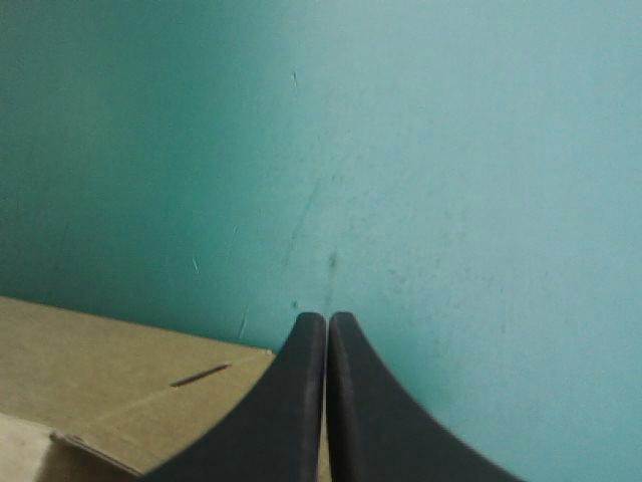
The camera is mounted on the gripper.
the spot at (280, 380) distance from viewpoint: 8.7 centimeters
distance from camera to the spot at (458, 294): 31.5 centimeters
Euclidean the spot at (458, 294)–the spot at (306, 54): 20.3 centimeters
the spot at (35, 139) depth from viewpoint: 38.1 centimeters
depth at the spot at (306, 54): 36.8 centimeters
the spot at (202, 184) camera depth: 35.3 centimeters
